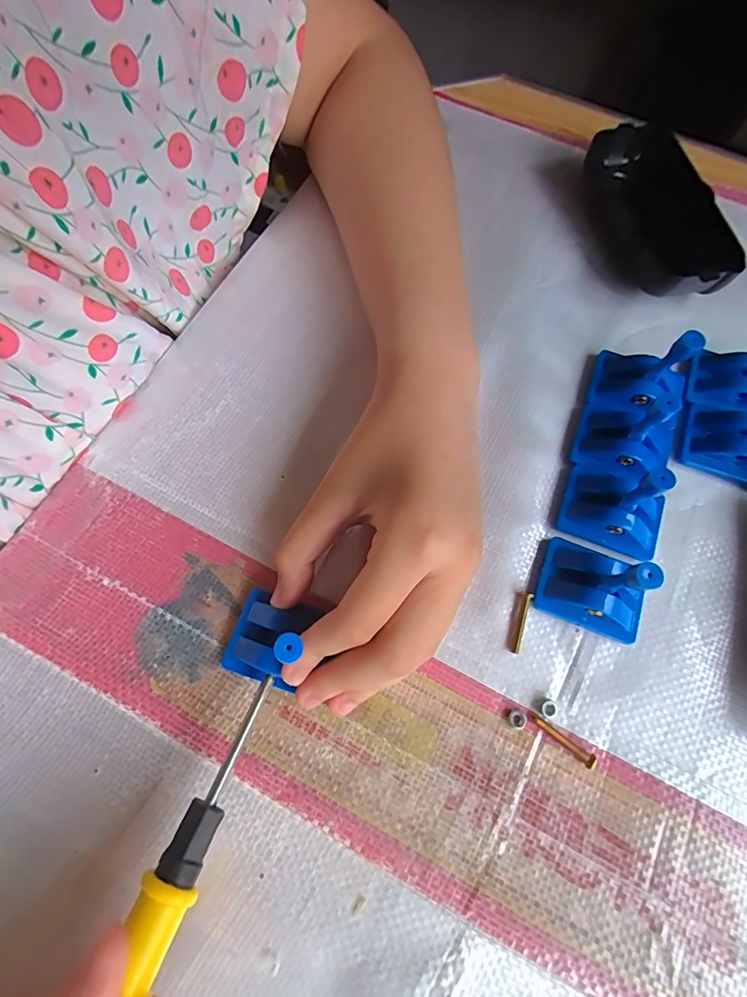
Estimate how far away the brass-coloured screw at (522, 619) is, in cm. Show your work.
Edges: (528, 592), (513, 654)
Actual span ≈ 2.7 cm
Span in pixels = √((528 − 513)² + (654 − 592)²) = 64 px
Focal length ≈ 460 px
Distance from the camera = focal length × actual span ÷ span in pixels = 460 × 2.7 ÷ 64 = 19.4 cm
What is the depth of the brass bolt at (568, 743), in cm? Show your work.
Edges: (534, 716), (595, 766)
Actual span ≈ 3.1 cm
Span in pixels = √((595 − 534)² + (766 − 716)²) = 79 px
Distance from the camera = focal length × actual span ÷ span in pixels = 460 × 3.1 ÷ 79 = 18.1 cm
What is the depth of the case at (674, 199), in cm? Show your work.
Edges: (619, 123), (711, 293)
Actual span ≈ 11.1 cm
Span in pixels = √((711 − 619)² + (293 − 123)²) = 193 px
Distance from the camera = focal length × actual span ÷ span in pixels = 460 × 11.1 ÷ 193 = 26.5 cm
